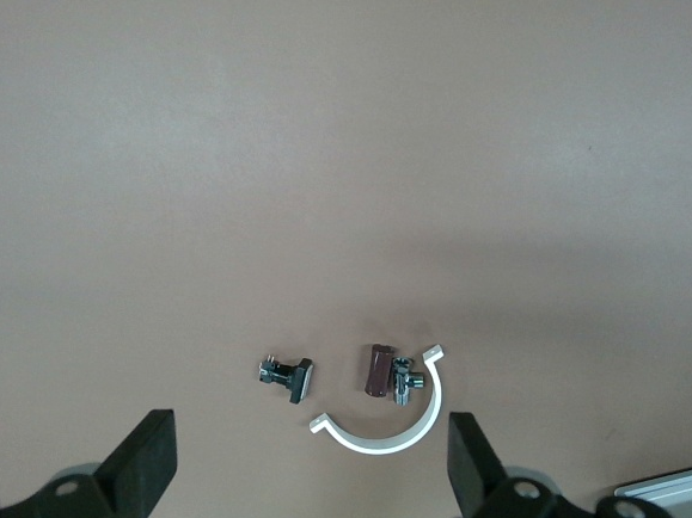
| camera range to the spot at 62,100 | 541 mm. |
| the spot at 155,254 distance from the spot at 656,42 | 649 mm. |
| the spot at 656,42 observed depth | 541 mm. |
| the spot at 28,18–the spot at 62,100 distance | 95 mm. |
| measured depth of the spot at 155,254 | 574 mm. |
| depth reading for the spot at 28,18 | 525 mm. |
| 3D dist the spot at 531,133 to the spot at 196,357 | 503 mm. |
